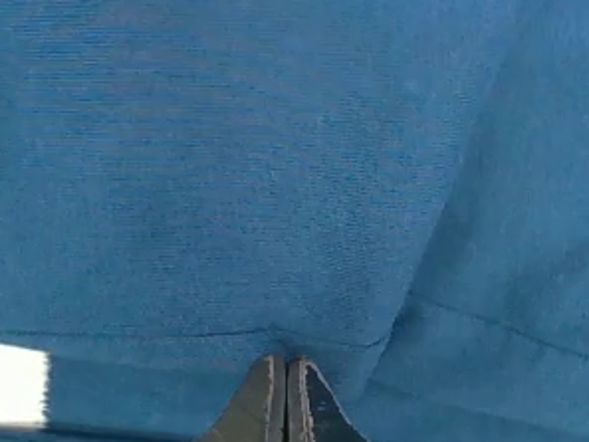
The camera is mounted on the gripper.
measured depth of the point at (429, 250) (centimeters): 15.3
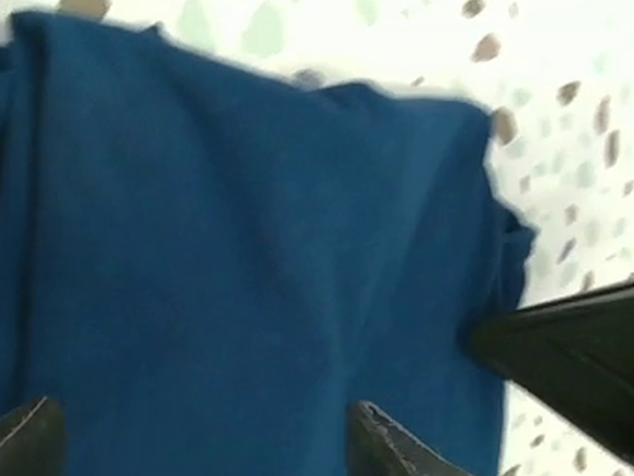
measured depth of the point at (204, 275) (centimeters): 21.4
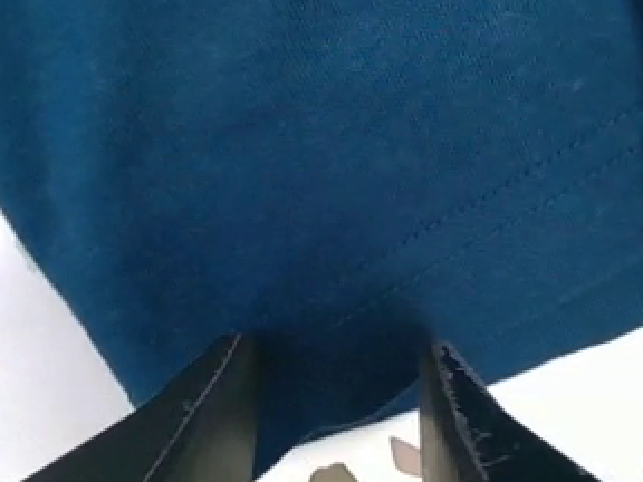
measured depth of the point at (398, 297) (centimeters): 15.3
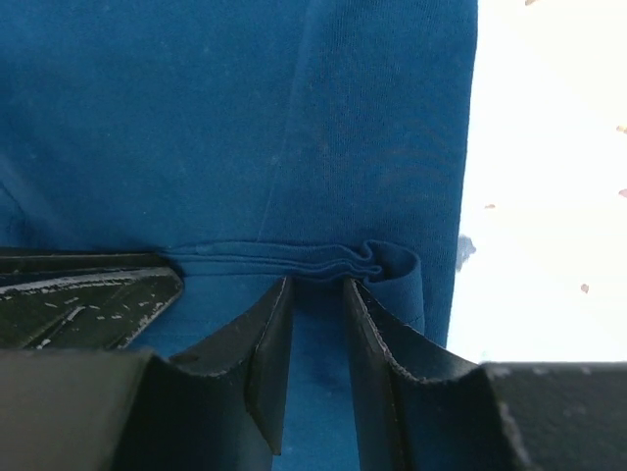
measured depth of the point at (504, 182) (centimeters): 12.9
